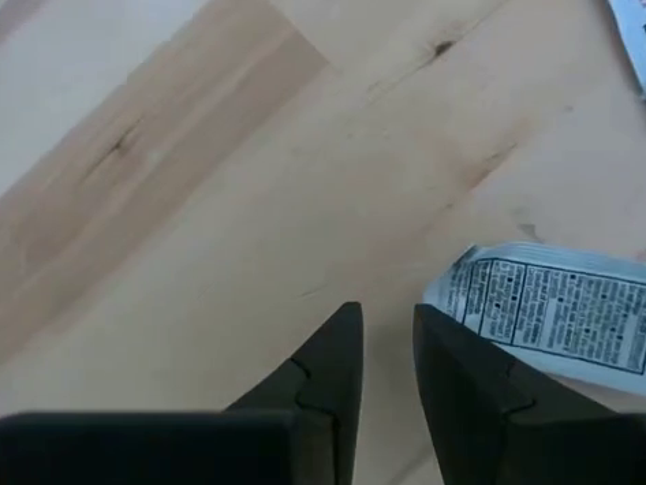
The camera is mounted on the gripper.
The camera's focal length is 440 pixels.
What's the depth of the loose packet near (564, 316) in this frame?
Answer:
Maybe 10.7 centimeters.
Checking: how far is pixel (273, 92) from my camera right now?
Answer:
Roughly 12.0 centimeters from the viewpoint.
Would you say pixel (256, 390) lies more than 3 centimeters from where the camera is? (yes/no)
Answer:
yes
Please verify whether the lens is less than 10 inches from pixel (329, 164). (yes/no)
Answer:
yes
